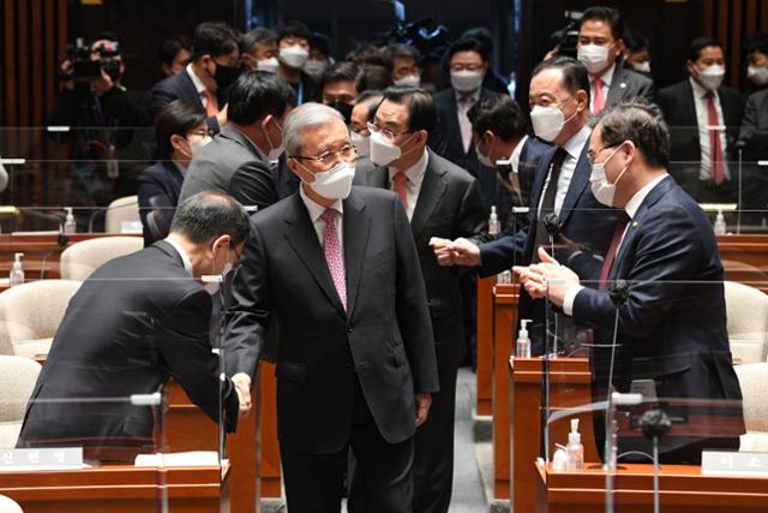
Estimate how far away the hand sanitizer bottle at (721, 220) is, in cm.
1121.9
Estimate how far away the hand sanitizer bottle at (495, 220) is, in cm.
1165.6
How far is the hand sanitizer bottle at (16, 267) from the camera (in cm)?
1028.8
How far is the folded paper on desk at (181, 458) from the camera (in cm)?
610.8
